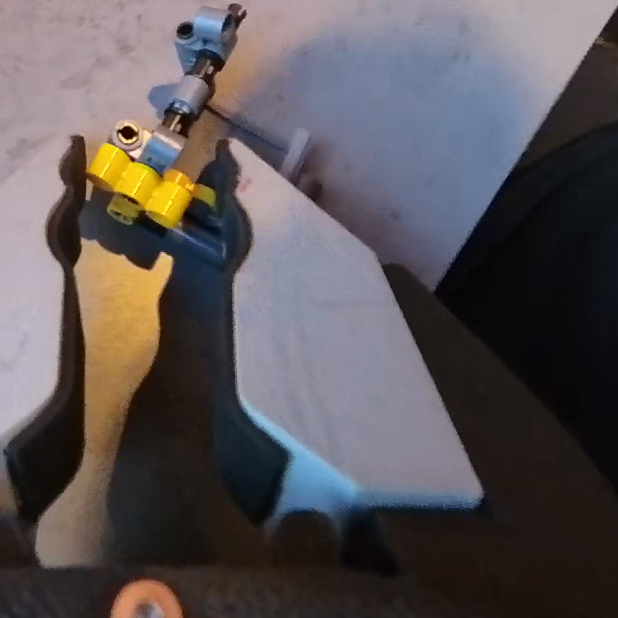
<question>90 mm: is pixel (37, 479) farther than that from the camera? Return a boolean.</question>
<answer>false</answer>
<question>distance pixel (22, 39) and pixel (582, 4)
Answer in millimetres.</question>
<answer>about 181 mm</answer>
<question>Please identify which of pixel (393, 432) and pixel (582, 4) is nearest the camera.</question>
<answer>pixel (393, 432)</answer>
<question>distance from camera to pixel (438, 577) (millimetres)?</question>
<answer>about 67 mm</answer>
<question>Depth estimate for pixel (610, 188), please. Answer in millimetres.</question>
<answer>about 198 mm</answer>
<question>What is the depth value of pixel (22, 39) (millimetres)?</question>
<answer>about 143 mm</answer>
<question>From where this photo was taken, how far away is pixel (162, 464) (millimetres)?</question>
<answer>about 140 mm</answer>
